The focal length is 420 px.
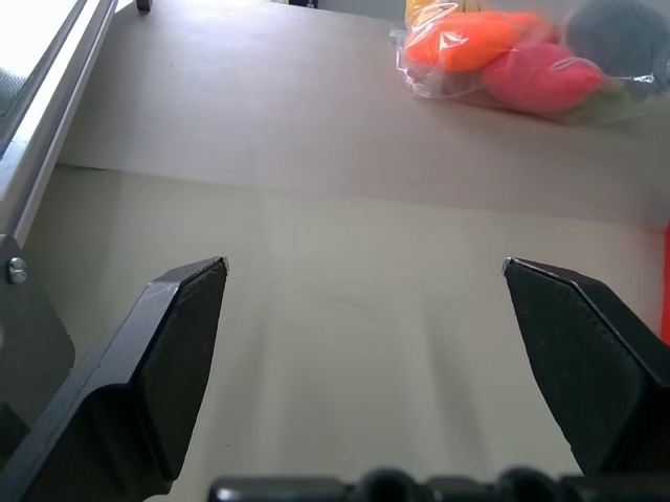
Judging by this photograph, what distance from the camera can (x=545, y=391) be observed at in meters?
0.082

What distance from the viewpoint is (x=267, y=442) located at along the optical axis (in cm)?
13.9

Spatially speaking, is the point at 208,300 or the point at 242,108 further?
the point at 242,108

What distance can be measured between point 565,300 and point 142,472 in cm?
8.1

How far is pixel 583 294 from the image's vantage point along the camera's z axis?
2.96 inches

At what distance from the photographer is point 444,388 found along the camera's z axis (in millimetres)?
165

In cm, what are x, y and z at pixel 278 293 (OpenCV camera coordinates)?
(-2.5, 1.9, 18.5)

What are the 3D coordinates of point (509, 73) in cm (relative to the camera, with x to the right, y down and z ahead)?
(13.8, -14.2, 32.3)

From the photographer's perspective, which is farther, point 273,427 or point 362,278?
point 362,278

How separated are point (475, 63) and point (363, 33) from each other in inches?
6.66

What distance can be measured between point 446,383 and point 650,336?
0.108 metres

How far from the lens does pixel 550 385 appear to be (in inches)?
3.17

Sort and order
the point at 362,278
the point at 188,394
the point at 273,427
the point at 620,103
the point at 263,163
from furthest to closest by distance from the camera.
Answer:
the point at 620,103 → the point at 263,163 → the point at 362,278 → the point at 273,427 → the point at 188,394

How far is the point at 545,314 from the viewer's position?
0.085m

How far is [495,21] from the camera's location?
1.049 ft

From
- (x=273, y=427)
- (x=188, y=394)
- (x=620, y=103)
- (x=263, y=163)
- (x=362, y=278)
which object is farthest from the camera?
(x=620, y=103)

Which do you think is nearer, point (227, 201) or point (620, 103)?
point (227, 201)

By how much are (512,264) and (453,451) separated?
0.272 feet

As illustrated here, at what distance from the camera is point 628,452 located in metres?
0.063

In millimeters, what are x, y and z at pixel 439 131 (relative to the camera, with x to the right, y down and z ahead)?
(82, -95, 324)

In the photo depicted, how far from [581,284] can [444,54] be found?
1.005ft

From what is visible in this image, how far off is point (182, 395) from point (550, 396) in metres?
0.070

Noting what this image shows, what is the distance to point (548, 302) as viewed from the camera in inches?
3.34
